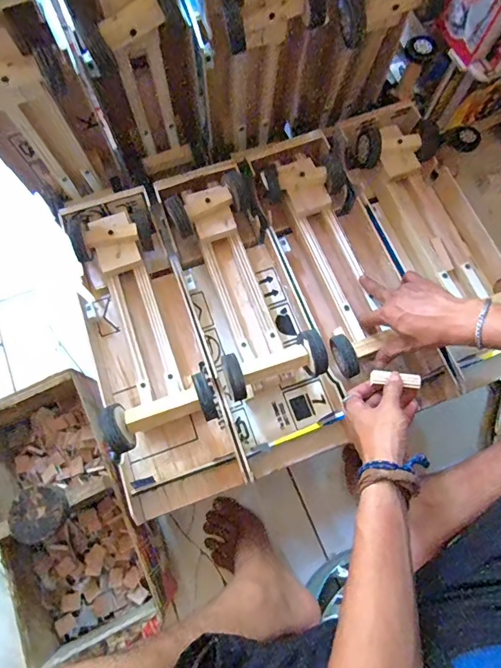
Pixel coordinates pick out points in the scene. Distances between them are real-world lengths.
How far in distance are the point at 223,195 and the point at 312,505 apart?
1.719 feet

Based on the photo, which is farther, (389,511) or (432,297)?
(432,297)

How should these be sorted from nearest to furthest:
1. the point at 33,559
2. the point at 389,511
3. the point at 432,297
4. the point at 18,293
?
the point at 389,511
the point at 432,297
the point at 33,559
the point at 18,293

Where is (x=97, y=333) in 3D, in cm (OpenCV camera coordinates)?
(-23.4, 0.0, 63.2)

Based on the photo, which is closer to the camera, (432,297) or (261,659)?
(261,659)

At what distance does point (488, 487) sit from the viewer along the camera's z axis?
49.7 centimetres

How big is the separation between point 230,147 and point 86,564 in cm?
69.7

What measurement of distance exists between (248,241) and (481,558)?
510mm

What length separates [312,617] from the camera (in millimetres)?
519

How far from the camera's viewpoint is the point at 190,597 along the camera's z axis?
65.2cm

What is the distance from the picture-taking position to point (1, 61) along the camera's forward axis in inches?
17.58

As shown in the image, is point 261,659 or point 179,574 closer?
point 261,659

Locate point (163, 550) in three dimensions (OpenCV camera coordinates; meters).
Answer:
(-0.133, 0.332, 0.632)

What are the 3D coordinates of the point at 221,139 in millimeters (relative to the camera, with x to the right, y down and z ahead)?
(-50, -339, 720)

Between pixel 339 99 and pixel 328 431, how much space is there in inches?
21.61

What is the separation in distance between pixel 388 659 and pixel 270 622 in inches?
9.01

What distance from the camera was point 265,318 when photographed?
2.004 ft

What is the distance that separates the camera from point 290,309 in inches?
25.68

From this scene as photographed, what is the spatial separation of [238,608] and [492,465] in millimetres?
352

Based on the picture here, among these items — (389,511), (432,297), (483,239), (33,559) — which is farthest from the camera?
(483,239)

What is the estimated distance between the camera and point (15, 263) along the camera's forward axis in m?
0.804

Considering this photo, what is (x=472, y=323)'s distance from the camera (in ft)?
1.465

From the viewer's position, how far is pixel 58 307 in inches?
31.22
